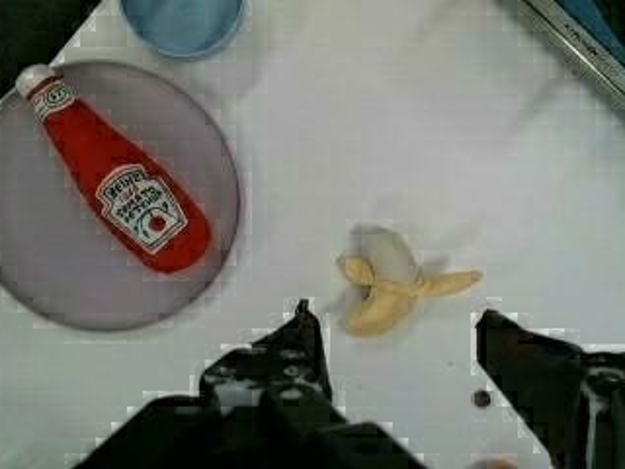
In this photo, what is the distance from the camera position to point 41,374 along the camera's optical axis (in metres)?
0.568

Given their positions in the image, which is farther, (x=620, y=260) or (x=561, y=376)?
(x=620, y=260)

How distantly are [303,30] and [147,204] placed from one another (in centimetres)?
22.9

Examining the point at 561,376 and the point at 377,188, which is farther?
the point at 377,188

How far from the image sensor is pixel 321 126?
0.583 m

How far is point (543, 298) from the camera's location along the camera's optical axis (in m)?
0.591

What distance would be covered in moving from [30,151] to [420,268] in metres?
0.390

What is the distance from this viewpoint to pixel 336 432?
90 millimetres

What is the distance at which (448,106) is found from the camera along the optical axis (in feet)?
1.923

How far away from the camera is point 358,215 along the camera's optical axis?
22.91 inches

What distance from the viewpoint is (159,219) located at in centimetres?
50.8

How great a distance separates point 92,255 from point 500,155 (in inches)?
15.84

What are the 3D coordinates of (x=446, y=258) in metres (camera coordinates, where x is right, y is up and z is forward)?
(0.128, -0.023, 0.585)

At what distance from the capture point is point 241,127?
0.577 m

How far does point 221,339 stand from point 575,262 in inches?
13.66

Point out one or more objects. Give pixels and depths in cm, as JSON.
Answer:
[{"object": "Banana", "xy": [393, 284], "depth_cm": 56.6}, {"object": "red ketchup bottle", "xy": [112, 182], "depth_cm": 50.4}, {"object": "grey round plate", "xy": [26, 264], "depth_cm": 55.6}]

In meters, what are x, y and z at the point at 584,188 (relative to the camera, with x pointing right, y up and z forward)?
(0.261, 0.044, 0.593)
